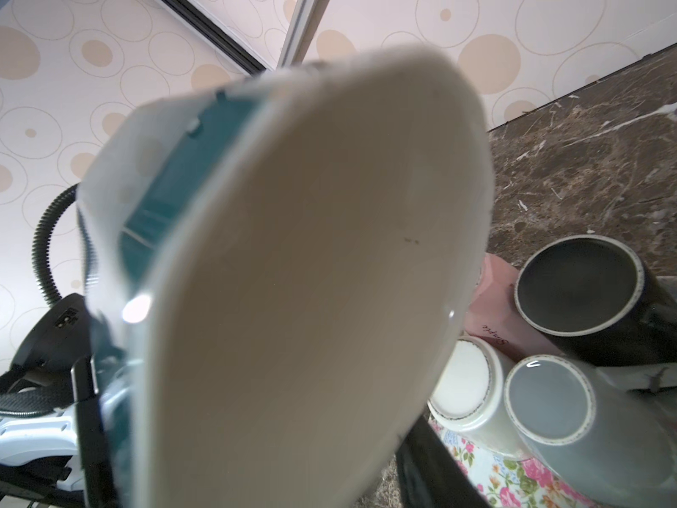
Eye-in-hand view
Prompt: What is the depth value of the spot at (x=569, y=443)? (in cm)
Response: approx. 16.5 cm

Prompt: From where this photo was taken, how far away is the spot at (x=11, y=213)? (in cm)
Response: approx. 57.9 cm

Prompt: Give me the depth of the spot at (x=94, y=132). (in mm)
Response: approx. 638 mm

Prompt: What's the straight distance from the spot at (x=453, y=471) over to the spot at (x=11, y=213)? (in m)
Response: approx. 0.889 m

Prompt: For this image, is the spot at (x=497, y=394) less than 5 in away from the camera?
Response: no

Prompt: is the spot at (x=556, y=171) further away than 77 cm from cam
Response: no

